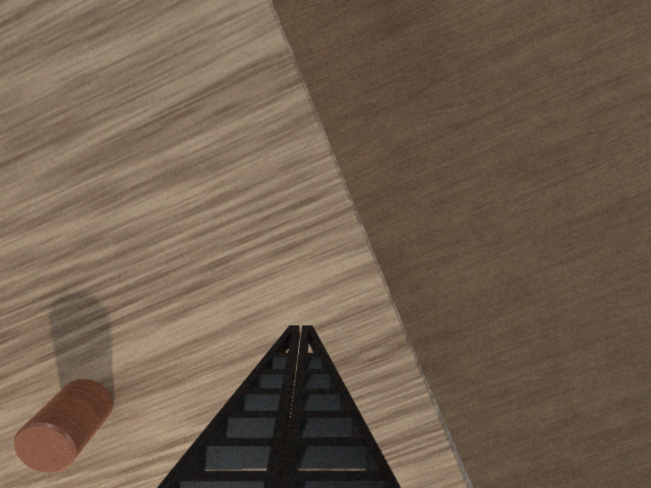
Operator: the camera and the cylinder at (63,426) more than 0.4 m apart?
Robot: no
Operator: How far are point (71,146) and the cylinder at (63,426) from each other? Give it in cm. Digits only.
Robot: 14.9
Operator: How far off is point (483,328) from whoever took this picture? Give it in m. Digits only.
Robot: 0.958
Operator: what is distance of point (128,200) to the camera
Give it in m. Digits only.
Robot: 0.208
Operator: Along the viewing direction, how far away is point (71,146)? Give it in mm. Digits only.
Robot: 201
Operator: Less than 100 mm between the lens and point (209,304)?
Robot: no
